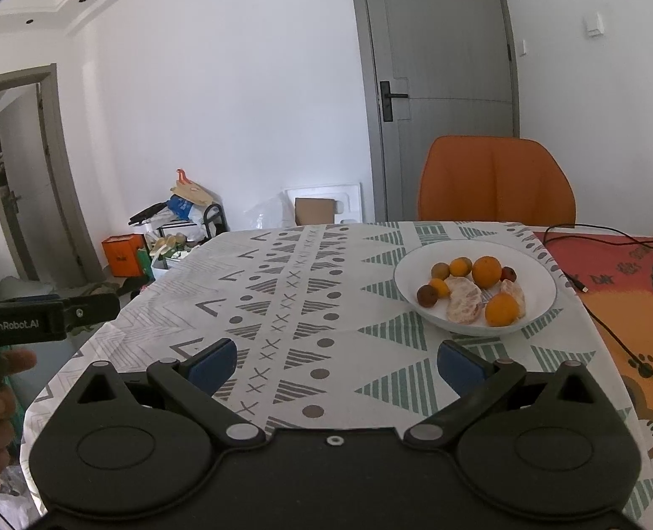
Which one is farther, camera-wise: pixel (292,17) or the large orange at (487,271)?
Pixel (292,17) is more distant.
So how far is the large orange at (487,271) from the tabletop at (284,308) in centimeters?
Close to 27.3 centimeters.
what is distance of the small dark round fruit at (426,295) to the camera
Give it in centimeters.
Somewhere near 36.4 centimeters.
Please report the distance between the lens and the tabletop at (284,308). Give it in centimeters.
Somewhere near 41.5 centimeters.
